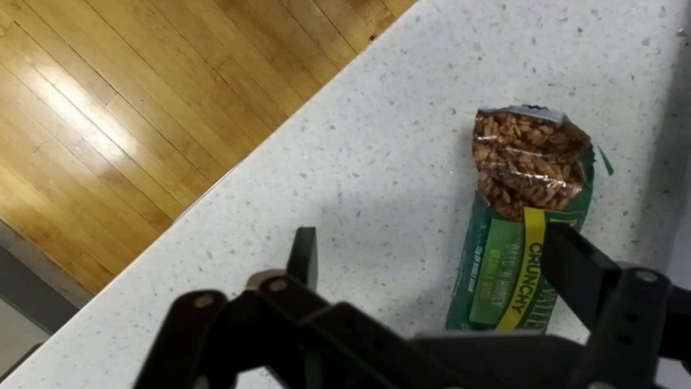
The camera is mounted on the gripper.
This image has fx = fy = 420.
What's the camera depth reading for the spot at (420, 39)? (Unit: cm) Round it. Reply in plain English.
Depth: 17cm.
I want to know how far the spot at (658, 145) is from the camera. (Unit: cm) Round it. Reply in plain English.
I'd say 17cm.
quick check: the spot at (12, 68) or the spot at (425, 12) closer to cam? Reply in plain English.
The spot at (425, 12) is closer.
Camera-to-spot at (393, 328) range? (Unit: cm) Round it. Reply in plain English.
Roughly 22cm.
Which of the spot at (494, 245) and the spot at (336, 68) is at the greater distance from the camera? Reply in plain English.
The spot at (336, 68) is more distant.
